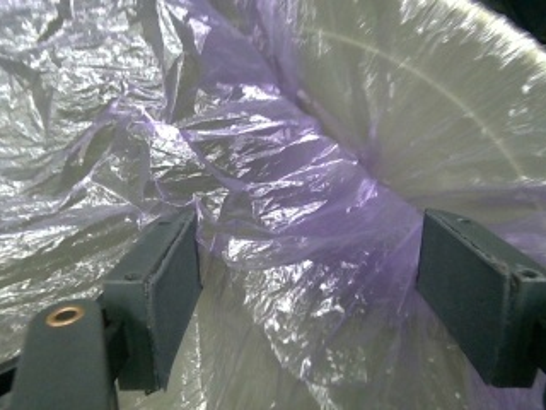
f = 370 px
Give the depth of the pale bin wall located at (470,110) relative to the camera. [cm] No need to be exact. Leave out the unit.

15

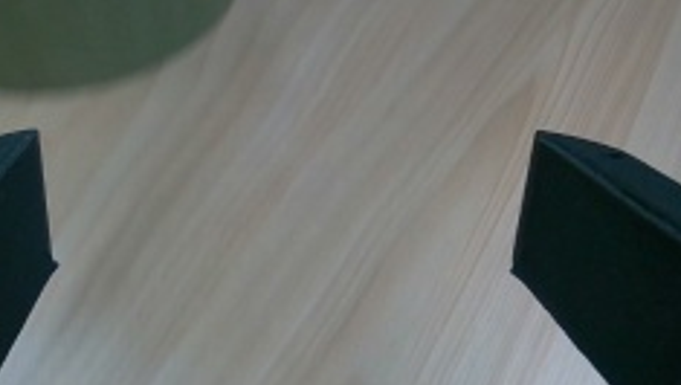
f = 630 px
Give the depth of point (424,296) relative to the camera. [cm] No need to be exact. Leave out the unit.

20

